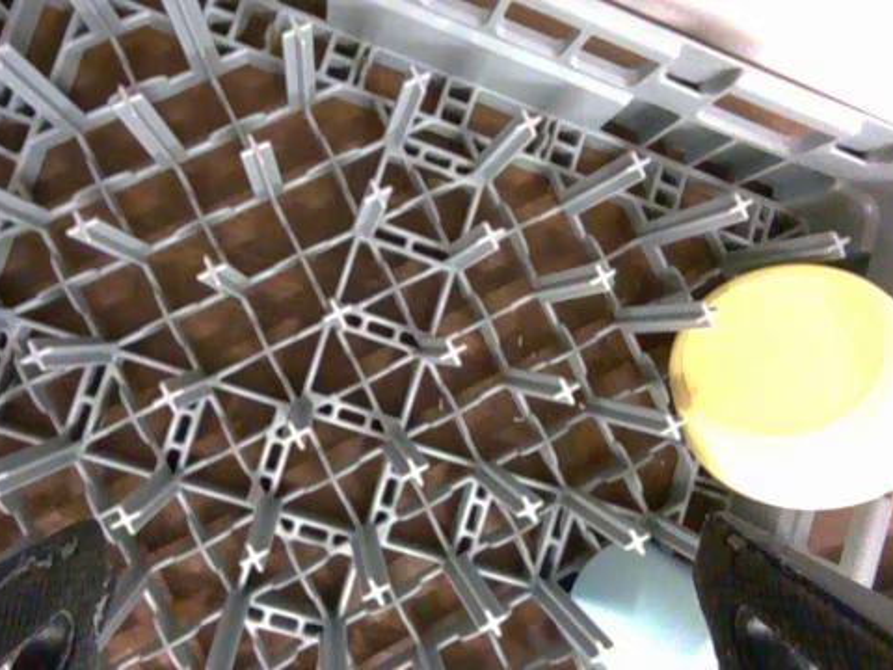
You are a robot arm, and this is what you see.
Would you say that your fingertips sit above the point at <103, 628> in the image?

Yes.

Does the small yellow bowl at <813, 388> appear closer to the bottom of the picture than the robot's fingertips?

No.

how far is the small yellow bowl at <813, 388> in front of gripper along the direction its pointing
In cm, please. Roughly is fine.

15 cm forward.

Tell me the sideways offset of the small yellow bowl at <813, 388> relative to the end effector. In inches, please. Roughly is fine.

From here, 7 in to the right.

